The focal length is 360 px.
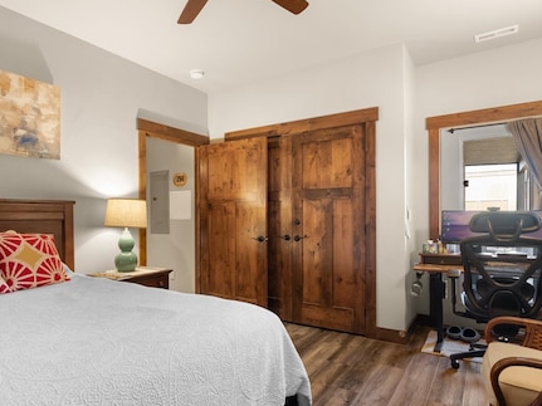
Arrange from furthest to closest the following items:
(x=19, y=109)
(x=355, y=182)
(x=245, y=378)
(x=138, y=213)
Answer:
(x=355, y=182) > (x=138, y=213) > (x=19, y=109) > (x=245, y=378)

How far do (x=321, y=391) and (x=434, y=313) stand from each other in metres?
1.93

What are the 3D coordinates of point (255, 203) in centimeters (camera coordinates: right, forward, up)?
(-19, 409, -1)

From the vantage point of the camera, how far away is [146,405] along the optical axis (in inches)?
34.7

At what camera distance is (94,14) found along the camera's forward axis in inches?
108

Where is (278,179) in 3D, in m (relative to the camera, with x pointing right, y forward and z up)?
(0.06, 4.18, 0.26)

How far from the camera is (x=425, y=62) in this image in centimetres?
404

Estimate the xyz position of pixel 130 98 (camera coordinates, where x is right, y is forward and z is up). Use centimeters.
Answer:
(-141, 353, 104)

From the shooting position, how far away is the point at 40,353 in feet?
3.17

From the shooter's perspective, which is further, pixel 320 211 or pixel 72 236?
pixel 320 211

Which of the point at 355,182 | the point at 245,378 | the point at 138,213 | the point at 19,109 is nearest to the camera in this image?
the point at 245,378

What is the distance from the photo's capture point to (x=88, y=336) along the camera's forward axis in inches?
44.6

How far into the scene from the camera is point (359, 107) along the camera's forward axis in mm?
3733

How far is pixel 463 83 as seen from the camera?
392cm

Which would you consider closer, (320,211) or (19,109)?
(19,109)

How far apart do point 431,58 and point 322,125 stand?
122 centimetres

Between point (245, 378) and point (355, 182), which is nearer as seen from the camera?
point (245, 378)

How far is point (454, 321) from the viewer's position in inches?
153

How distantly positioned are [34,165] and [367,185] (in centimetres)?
294

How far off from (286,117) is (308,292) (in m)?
1.90

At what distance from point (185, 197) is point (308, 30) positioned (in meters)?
2.69

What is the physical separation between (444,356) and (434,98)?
2.49 m

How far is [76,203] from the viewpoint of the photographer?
295 centimetres
